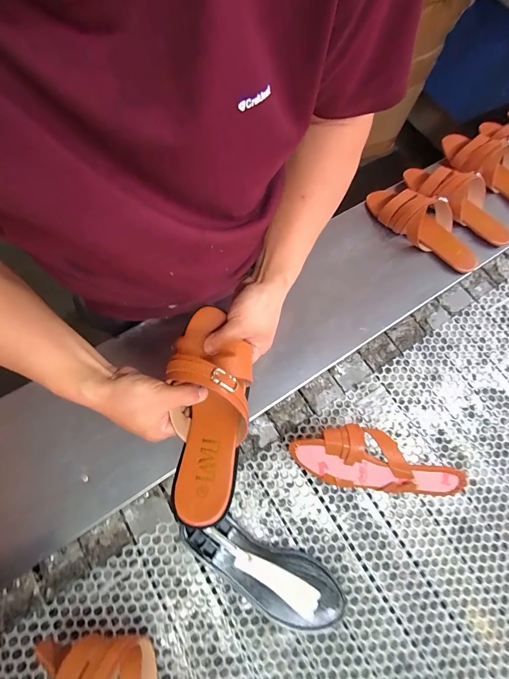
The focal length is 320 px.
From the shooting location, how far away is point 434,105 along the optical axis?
144.1cm

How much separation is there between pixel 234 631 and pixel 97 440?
32.9 cm

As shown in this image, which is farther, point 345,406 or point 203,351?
point 345,406

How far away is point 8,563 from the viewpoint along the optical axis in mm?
446

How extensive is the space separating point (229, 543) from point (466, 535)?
1.179 ft

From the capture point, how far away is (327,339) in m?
0.552

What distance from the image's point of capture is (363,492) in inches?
19.43

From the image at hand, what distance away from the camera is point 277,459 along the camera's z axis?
19.77 inches

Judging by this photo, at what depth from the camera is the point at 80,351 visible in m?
0.356

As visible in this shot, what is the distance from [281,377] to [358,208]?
388mm

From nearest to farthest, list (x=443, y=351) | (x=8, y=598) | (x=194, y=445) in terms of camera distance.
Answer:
(x=194, y=445) < (x=8, y=598) < (x=443, y=351)

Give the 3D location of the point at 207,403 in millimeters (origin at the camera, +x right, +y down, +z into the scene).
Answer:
(-55, 75, 374)

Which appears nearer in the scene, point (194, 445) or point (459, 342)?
point (194, 445)

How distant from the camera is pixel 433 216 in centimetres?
62.1

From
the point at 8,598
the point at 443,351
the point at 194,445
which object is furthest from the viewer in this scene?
the point at 443,351

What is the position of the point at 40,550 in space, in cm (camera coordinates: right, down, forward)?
(-30.8, 30.3, 45.4)

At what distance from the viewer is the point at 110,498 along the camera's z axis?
465 millimetres

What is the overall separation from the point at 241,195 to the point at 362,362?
0.392 m

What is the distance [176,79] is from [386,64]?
19.2 centimetres

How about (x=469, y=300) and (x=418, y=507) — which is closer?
(x=418, y=507)

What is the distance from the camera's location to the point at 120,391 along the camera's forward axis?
33.8 centimetres

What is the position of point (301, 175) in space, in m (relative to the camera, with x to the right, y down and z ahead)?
(0.053, -0.184, 0.356)

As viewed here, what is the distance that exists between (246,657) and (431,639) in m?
0.255
